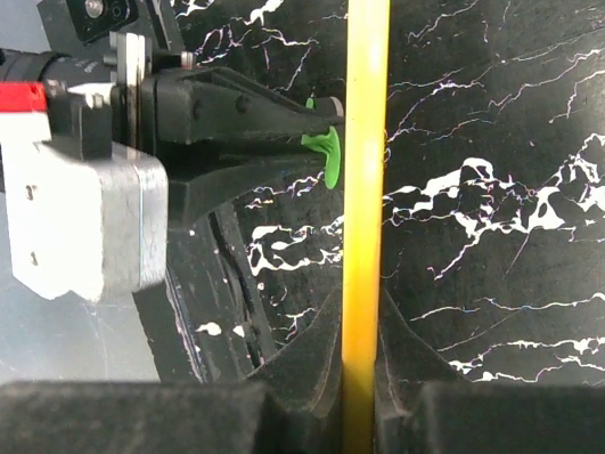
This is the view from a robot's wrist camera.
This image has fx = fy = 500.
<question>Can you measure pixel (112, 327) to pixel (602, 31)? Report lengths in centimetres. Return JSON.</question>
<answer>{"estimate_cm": 50.7}</answer>
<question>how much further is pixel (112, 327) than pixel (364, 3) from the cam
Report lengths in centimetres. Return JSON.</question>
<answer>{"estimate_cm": 46.3}</answer>
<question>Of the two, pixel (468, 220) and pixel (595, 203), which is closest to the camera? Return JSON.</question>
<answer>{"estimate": "pixel (595, 203)"}</answer>
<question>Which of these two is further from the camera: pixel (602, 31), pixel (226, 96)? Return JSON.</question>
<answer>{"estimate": "pixel (602, 31)"}</answer>
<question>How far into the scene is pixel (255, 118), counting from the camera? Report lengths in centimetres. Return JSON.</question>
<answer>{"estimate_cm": 23.3}</answer>
